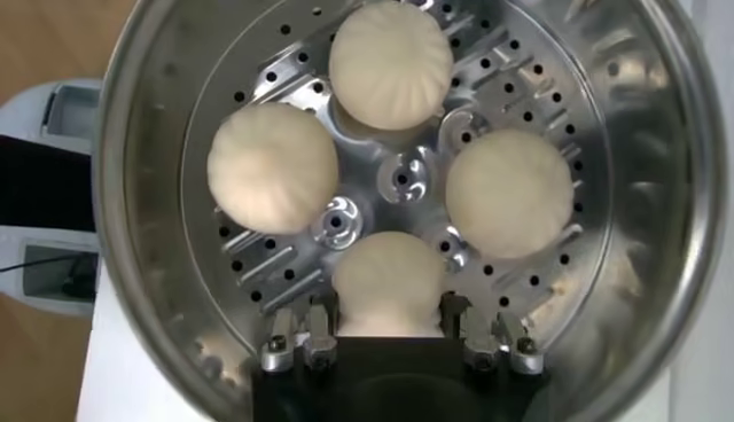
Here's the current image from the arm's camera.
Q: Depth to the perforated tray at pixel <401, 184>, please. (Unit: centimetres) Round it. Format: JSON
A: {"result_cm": 24}
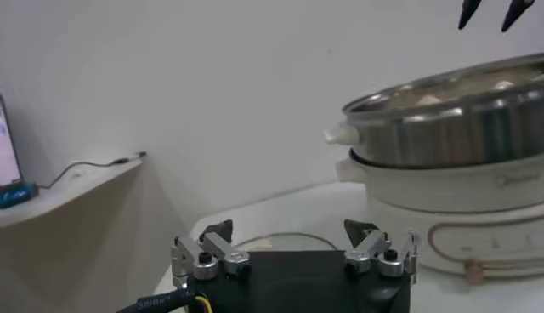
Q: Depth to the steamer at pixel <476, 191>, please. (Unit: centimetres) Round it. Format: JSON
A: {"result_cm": 28}
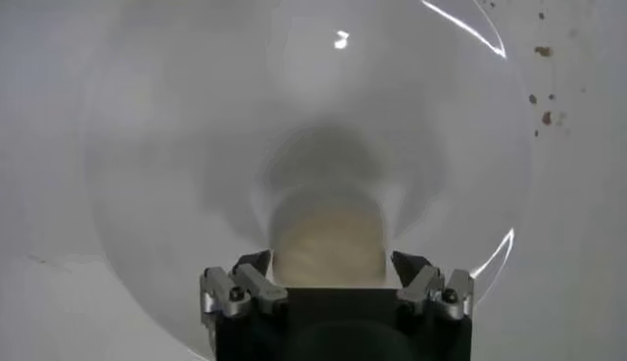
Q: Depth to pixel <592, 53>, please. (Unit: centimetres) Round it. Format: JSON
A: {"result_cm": 27}
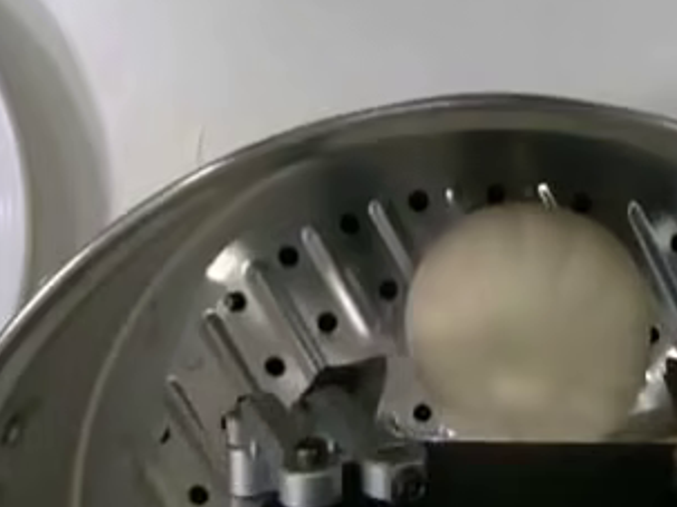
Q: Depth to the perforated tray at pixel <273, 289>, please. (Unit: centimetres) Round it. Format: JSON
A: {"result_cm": 25}
